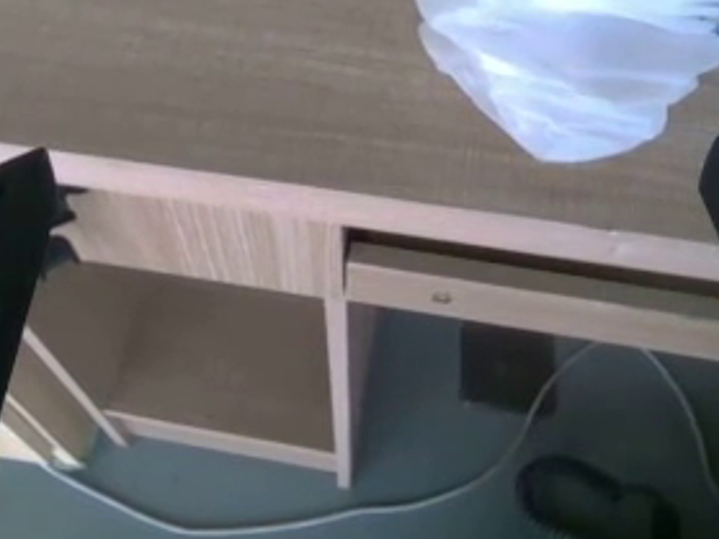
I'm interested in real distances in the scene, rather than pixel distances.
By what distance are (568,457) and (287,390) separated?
1.149ft

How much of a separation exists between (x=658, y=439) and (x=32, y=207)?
1041mm

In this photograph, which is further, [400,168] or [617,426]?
[617,426]

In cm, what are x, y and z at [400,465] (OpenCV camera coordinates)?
(4.7, 23.4, 103.2)

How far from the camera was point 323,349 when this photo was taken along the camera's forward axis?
38.15 inches

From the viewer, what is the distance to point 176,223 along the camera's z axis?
1.493 feet

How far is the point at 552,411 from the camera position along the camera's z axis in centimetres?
106.6

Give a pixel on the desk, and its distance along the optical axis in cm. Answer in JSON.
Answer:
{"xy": [117, 14], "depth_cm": 41.9}

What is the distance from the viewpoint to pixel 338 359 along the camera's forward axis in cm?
64.6

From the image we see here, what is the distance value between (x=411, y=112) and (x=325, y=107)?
0.040 m

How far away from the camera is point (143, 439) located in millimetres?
1035

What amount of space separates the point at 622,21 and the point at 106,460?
86.8 cm

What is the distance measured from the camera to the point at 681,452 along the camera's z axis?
104.8 cm

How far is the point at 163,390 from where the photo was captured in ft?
3.085

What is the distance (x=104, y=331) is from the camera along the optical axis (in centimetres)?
88.9

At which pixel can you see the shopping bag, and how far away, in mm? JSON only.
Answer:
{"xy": [581, 37], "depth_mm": 337}

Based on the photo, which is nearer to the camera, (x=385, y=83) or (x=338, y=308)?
(x=385, y=83)

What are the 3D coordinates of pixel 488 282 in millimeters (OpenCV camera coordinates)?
(71, 7, 475)

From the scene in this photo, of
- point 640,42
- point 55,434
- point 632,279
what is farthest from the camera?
point 55,434
